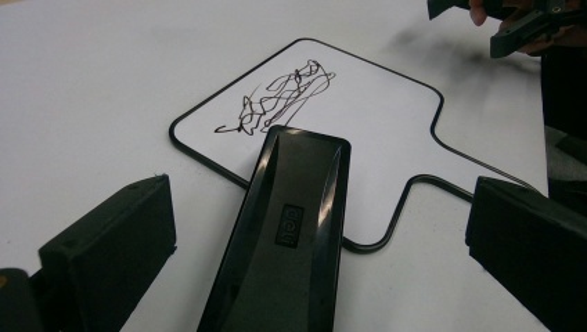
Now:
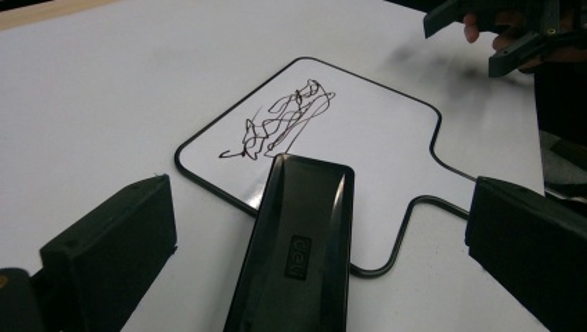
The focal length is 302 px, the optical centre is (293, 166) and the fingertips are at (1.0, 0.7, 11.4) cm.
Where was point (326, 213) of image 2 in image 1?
[319, 184]
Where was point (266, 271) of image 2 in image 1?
[256, 238]
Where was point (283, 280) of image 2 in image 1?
[273, 246]
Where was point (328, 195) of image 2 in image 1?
[323, 167]
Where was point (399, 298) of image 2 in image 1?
[393, 273]
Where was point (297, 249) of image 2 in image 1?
[289, 217]
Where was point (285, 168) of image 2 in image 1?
[280, 140]
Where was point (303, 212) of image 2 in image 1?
[296, 182]
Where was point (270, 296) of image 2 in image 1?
[259, 262]
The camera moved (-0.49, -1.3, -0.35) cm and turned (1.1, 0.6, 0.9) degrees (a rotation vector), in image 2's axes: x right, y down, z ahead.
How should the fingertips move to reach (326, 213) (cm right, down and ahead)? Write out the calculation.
In image 1: (319, 184)
Lens distortion: small
Without the rotation = (319, 184) rotated by (-1.1, -0.6, -0.9) degrees = (316, 189)
Parallax in y = 189 − 213 = -24 px
Pixels from centre = 189 − 166 = 23 px
Depth = (focal length × move down − pixels from centre × move ahead) ÷ parallax = (302 × (-1.3) − 23 × (-0.35)) ÷ (-24) = (-392.6 − (-8.05)) ÷ (-24) = -384.55 ÷ (-24) = 16.0 cm
Right of the camera = (x − centre x) × depth ÷ focal length = (326 − 293) × 16.0 ÷ 302 = 1.7 cm
Down from the camera = (y − centre y) × depth ÷ focal length = (213 − 166) × 16.0 ÷ 302 = 2.5 cm
Offset = (right, down, depth) − fingertips = (1.7, 2.5, 16.0) − (1.0, 0.7, 11.4) = (0.7, 1.8, 4.6) cm
Between the fingers? no
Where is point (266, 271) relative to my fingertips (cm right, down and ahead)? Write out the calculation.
In image 1: (256, 238)
Lens distortion: small
Without the rotation = (256, 238) rotated by (-1.1, -0.6, -0.9) degrees = (254, 245)
Parallax in y = 245 − 271 = -26 px
Pixels from centre = 245 − 166 = 79 px
Depth = (focal length × move down − pixels from centre × move ahead) ÷ parallax = (302 × (-1.3) − 79 × (-0.35)) ÷ (-26) = (-392.6 − (-27.65)) ÷ (-26) = -364.95 ÷ (-26) = 14.0 cm
Right of the camera = (x − centre x) × depth ÷ focal length = (266 − 293) × 14.0 ÷ 302 = -1.3 cm
Down from the camera = (y − centre y) × depth ÷ focal length = (271 − 166) × 14.0 ÷ 302 = 4.9 cm
Offset = (right, down, depth) − fingertips = (-1.3, 4.9, 14.0) − (1.0, 0.7, 11.4) = (-2.3, 4.2, 2.6) cm
Between the fingers? no
